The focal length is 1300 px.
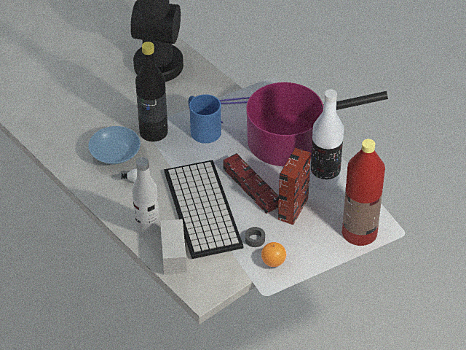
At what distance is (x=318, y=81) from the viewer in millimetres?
4786

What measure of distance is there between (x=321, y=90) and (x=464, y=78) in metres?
0.532

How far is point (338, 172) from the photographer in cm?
329.0

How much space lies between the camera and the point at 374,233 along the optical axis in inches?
124.94

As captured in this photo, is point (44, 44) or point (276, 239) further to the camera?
point (44, 44)

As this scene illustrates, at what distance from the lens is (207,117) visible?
3361mm

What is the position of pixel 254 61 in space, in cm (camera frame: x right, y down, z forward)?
(8.0, -42.3, 486.2)

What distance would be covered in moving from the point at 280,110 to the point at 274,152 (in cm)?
19.1

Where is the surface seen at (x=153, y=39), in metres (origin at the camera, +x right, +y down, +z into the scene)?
(-0.215, -0.364, 3.501)

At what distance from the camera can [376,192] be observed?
3.058 metres

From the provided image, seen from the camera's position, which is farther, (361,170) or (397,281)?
(397,281)

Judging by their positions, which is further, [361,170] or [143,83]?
[143,83]

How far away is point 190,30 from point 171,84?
1.429 m

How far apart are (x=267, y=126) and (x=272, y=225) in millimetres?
346

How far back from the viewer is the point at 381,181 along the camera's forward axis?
304.2 cm

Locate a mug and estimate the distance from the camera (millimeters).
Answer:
(205, 118), 3362 millimeters

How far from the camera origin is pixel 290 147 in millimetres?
3318

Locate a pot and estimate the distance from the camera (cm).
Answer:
(288, 119), 348.4 cm

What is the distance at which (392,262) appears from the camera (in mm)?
4196
